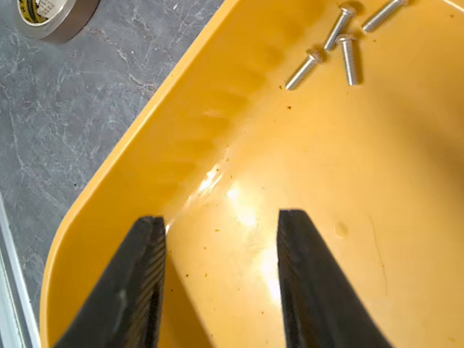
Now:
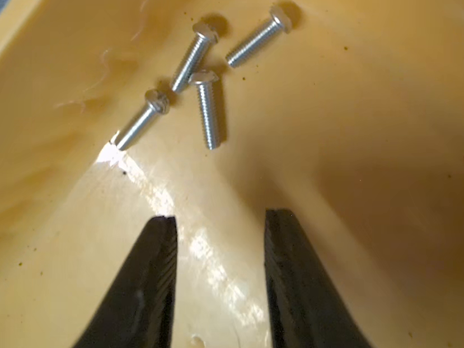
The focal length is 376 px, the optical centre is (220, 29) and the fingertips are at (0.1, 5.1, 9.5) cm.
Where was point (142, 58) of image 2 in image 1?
[304, 29]
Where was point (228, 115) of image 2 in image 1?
[364, 66]
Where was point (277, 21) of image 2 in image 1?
out of view
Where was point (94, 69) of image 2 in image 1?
[273, 37]
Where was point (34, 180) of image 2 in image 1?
[231, 109]
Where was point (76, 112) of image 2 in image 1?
[260, 65]
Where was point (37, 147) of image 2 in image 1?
[235, 87]
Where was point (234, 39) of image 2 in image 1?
[367, 14]
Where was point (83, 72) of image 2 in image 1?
[267, 38]
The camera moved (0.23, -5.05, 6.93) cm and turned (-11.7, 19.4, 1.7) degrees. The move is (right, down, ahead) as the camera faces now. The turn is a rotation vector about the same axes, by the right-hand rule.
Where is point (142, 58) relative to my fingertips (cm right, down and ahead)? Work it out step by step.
In image 1: (304, 29)
Lens distortion: small
Without the rotation = (304, 29) rotated by (11.7, -19.4, -1.7) degrees = (174, -50)
Disparity in y = -50 - 58 = -108 px
Pixels from centre = -50 - 29 = -79 px
Depth = (focal length * move down - pixels from centre * move ahead) / disparity = (376 * (-5.05) - (-79) * 6.93) / (-108) = (-1898.8 - (-547.47)) / (-108) = -1351.33 / (-108) = 12.5 cm
Right of the camera = (x - centre x) * depth / focal length = (142 - 220) * 12.5 / 376 = -2.6 cm
Down from the camera = (y - centre y) * depth / focal length = (58 - 29) * 12.5 / 376 = 1.0 cm
Offset = (right, down, depth) - fingertips = (-2.6, 1.0, 12.5) - (0.1, 5.1, 9.5) = (-2.7, -4.1, 3.0) cm
Between the fingers? no
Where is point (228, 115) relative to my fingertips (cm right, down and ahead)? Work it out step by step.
In image 1: (364, 66)
Lens distortion: small
Without the rotation = (364, 66) rotated by (11.7, -19.4, -1.7) degrees = (230, -14)
Disparity in y = -14 - 115 = -129 px
Pixels from centre = -14 - 29 = -43 px
Depth = (focal length * move down - pixels from centre * move ahead) / disparity = (376 * (-5.05) - (-43) * 6.93) / (-129) = (-1898.8 - (-297.99)) / (-129) = -1600.81 / (-129) = 12.4 cm
Right of the camera ≈ 0.3 cm
Down from the camera ≈ 2.6 cm
Offset = (right, down, depth) - fingertips = (0.3, 2.6, 12.4) - (0.1, 5.1, 9.5) = (0.2, -2.5, 2.9) cm
Between the fingers? no
